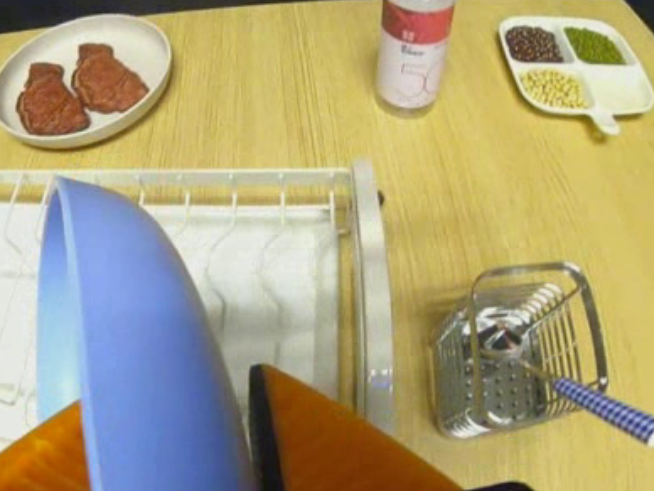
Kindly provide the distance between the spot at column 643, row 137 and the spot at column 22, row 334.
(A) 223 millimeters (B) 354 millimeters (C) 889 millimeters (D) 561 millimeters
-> (D) 561 millimeters
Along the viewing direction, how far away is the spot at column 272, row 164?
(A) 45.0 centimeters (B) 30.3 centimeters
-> (A) 45.0 centimeters
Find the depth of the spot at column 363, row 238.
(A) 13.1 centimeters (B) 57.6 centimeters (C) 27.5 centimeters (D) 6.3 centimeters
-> (C) 27.5 centimeters
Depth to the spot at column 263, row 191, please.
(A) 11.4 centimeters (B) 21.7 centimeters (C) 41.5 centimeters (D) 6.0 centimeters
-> (C) 41.5 centimeters
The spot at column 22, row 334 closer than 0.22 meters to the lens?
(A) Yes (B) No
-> (B) No
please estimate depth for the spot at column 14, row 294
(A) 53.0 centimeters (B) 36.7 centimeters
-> (B) 36.7 centimeters
